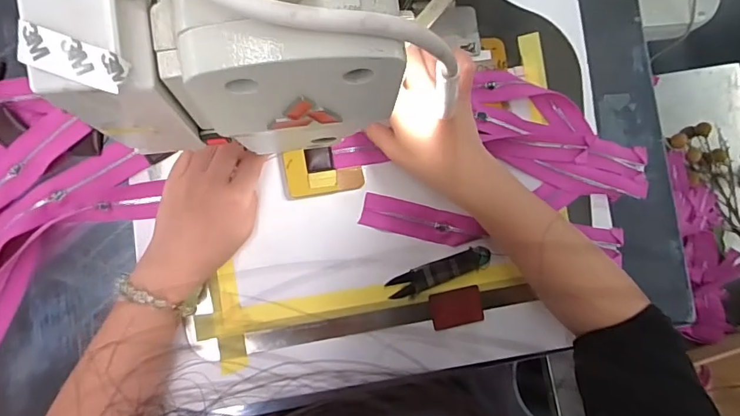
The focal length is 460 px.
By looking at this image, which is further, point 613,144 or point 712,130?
point 712,130

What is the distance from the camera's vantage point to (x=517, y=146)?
466mm

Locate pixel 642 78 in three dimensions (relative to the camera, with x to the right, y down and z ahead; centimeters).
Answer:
(29.8, -14.2, 50.6)

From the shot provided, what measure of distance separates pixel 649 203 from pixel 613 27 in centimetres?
19.6

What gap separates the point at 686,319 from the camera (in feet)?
1.60

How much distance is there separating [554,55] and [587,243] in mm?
224

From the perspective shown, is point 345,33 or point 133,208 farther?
point 133,208

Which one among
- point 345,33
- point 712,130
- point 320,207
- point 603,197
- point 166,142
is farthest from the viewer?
point 712,130

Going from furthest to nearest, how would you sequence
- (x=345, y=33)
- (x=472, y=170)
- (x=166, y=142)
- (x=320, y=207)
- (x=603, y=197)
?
(x=603, y=197), (x=320, y=207), (x=472, y=170), (x=166, y=142), (x=345, y=33)

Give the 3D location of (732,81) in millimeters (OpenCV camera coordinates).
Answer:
(662, -231, 845)

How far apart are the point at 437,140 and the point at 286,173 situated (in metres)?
0.15

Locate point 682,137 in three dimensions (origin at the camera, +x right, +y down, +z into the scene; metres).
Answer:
(0.547, -0.124, 0.812)

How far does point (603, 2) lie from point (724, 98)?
0.51 metres

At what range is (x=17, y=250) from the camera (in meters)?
0.38

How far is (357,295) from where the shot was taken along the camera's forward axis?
17.31 inches

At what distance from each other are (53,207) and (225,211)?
0.525 feet

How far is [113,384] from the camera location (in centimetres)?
36.2

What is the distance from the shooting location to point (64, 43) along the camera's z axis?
0.576 ft

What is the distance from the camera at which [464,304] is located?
453 mm

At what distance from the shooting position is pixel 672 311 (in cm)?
49.5

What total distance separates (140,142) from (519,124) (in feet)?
1.16

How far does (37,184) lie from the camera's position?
15.75 inches

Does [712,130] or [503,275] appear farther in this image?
[712,130]
